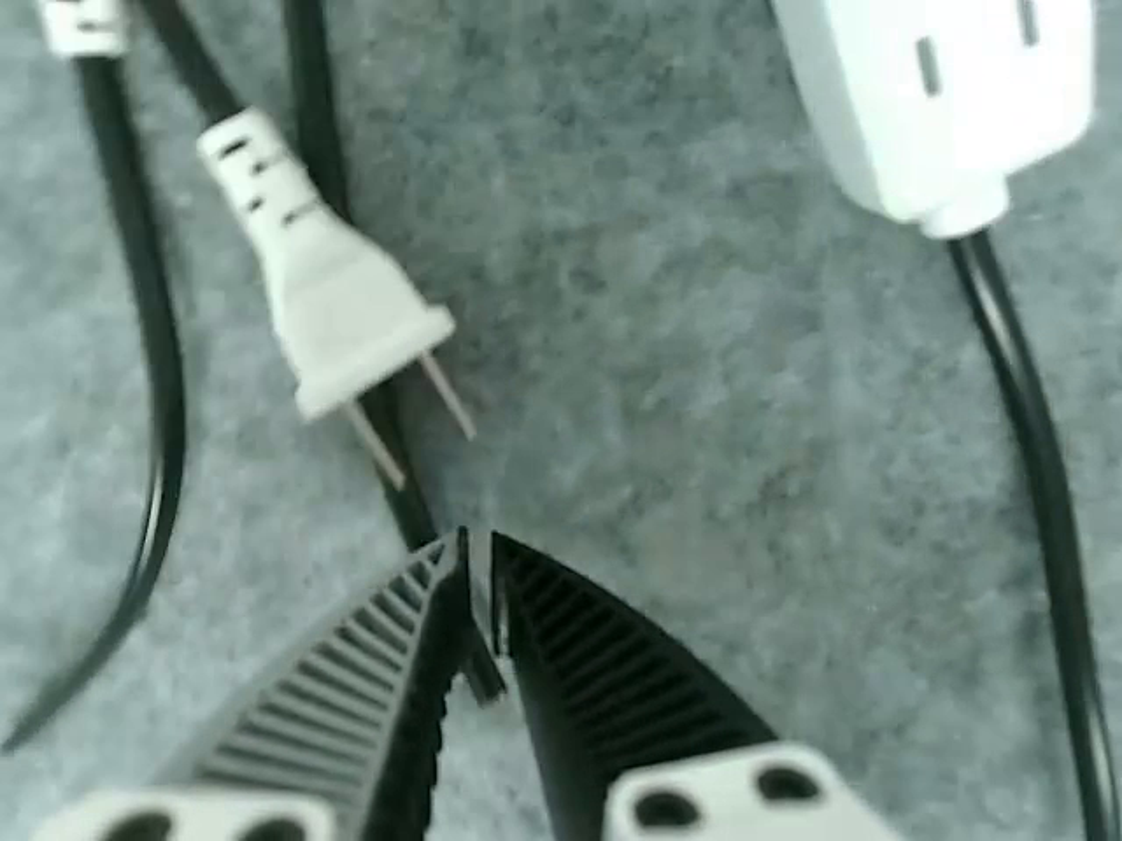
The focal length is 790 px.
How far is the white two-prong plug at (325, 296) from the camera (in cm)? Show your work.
True span ≈ 1.6 cm
Edge pixels: (271, 317), (401, 268)
Span in pixels = sqrt((401 - 271)^2 + (317 - 268)^2) = 139 px
Depth = focal length * true span / span in pixels = 790 * 1.6 / 139 = 9.1 cm
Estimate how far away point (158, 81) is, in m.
0.10
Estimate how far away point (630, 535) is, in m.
0.11
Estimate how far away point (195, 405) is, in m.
0.11
